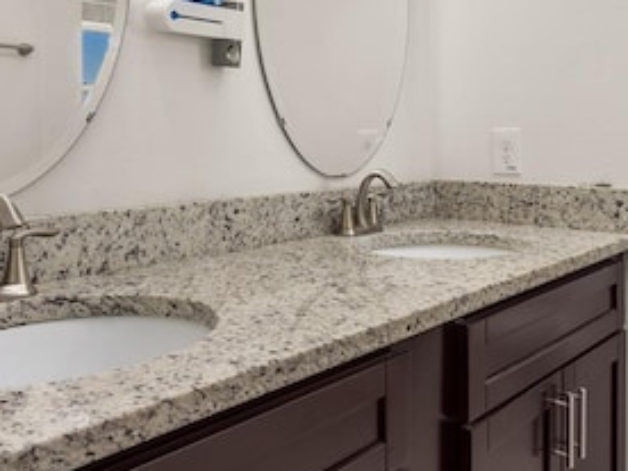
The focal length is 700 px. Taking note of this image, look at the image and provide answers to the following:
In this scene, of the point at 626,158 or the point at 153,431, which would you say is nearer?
the point at 153,431

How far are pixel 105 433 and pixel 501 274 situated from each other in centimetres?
80

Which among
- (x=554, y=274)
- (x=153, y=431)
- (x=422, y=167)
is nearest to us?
(x=153, y=431)

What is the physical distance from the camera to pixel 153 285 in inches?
43.1

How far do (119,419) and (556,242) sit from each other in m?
1.23

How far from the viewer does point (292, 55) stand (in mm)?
1634

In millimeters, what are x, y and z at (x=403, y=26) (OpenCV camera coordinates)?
(255, -600, 1956)

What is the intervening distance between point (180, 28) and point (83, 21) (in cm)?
18

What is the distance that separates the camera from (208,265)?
4.20ft

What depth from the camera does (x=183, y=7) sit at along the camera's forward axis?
128cm

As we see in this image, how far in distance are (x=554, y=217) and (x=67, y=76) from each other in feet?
4.17

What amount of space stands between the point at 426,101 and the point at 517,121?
0.28 meters

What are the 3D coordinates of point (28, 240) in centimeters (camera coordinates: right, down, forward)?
(-44, 1, 107)

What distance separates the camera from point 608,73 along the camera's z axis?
174cm

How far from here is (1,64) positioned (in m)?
1.08

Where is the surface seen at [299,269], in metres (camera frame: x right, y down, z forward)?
(-0.03, 0.06, 1.25)

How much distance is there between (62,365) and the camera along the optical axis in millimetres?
1000

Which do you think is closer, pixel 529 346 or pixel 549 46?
pixel 529 346

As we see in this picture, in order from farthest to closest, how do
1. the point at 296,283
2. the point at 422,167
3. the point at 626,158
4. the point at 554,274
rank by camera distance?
the point at 422,167, the point at 626,158, the point at 554,274, the point at 296,283

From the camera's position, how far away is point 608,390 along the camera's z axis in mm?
1691

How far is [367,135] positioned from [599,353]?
76cm

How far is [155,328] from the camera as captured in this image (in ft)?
3.37

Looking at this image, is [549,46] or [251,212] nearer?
[251,212]
